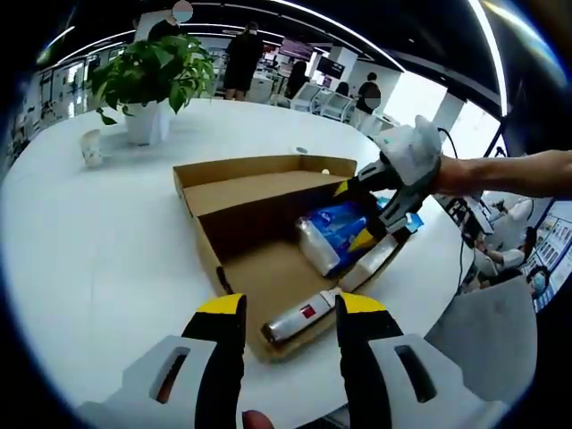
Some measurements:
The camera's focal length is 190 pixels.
Kindly provide the distance between the surface at <386, 206> and the bottle at <294, 320>. Roughly is fine.
roughly 7 inches
Kindly provide the distance between the box at <268, 210> and the surface at <225, 67>. Roughly is fine.
roughly 114 inches
Kindly provide the distance between the surface at <421, 209> and the surface at <298, 259>. Roughly is fine.
roughly 23 inches
Kindly provide the distance between the surface at <262, 354> and the surface at <273, 253>. Roughly is fine.
roughly 6 inches
Estimate the distance from the camera to the surface at <298, 259>. Roughly is fine.
roughly 11 inches
Is it the bottle at <294, 320> or the box at <268, 210> that's closer to the camera?
the bottle
What's the depth to the surface at <225, 67>? Roughly is fine.
roughly 79 inches
